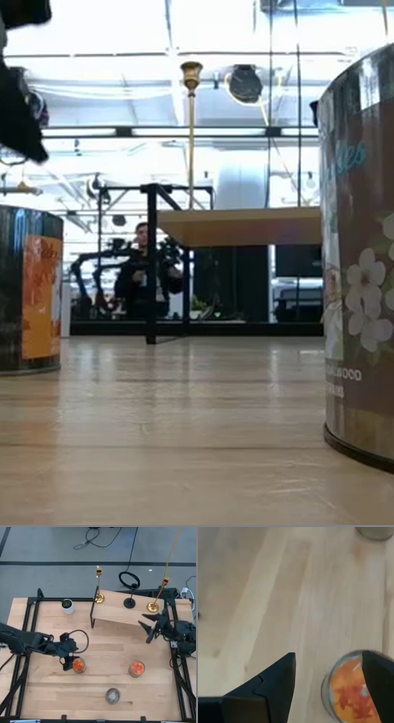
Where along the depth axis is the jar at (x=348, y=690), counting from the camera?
166 mm.
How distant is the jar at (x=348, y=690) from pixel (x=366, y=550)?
That's roughly 267 mm.
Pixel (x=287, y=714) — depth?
The depth is 85 mm.
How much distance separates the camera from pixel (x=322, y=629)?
266 mm or so.
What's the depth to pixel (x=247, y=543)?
Maybe 344 mm.
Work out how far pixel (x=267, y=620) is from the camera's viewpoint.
Pixel (x=267, y=620) sits about 278 mm away.
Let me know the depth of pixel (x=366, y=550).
About 319 mm from the camera.
